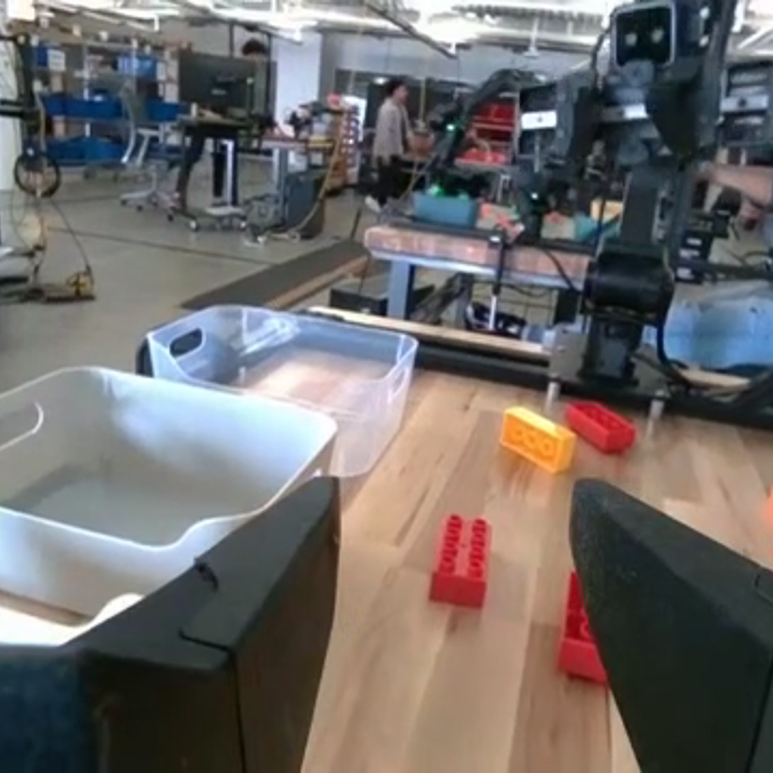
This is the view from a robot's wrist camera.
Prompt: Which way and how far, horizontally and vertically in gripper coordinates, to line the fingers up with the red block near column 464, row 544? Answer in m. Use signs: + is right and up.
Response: (0.025, -0.175)

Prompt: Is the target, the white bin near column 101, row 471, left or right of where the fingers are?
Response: left

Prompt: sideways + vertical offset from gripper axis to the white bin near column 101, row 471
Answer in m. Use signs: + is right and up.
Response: (-0.218, -0.157)

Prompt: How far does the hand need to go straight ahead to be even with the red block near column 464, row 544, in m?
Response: 0.269

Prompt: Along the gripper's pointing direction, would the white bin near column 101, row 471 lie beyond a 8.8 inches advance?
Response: yes

